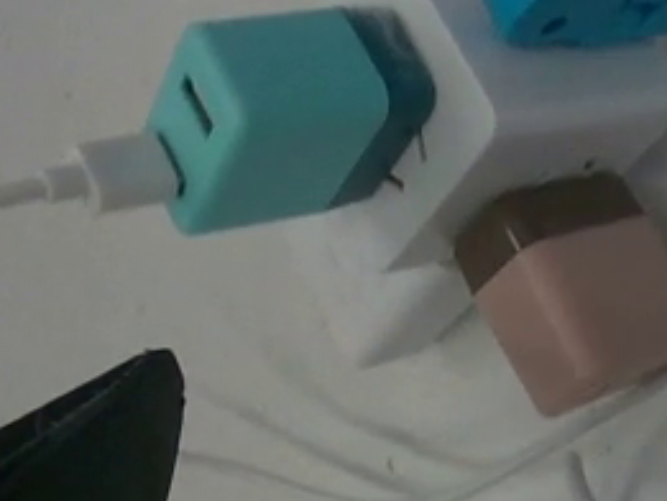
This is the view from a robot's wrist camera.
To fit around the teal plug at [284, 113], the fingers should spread 2.0 inches.
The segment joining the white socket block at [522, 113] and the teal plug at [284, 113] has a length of 1.8 inches.
